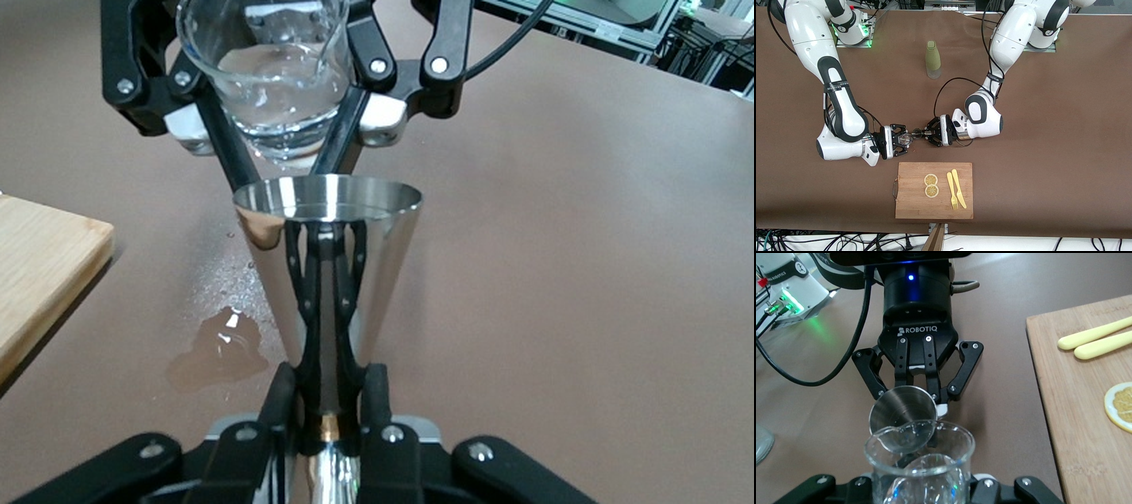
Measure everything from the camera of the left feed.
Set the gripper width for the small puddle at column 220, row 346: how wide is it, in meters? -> 0.042
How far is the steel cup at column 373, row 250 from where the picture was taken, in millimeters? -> 115
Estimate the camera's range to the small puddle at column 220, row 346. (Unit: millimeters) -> 241
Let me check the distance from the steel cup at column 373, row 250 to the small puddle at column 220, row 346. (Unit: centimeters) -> 15.5
